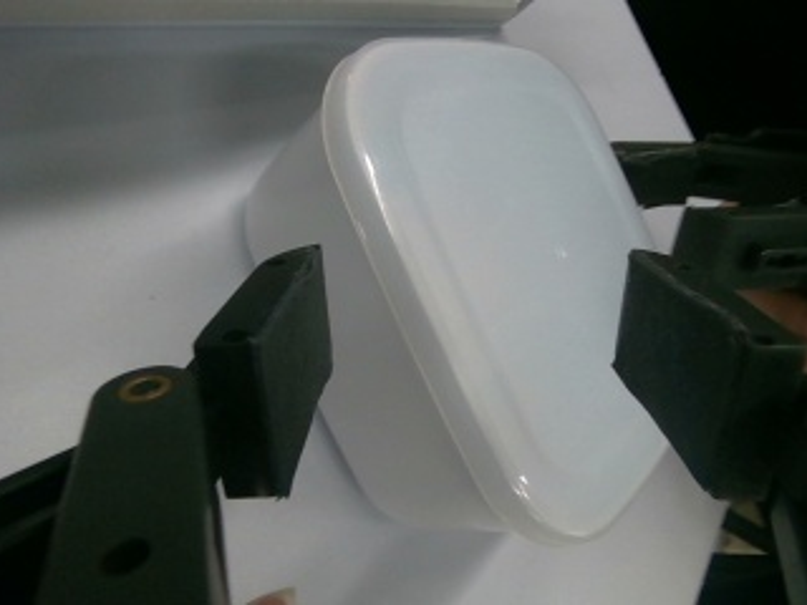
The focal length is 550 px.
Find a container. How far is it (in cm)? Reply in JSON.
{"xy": [498, 276], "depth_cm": 12.9}
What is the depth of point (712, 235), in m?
0.17
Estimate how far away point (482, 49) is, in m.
0.15
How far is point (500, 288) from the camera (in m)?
0.13
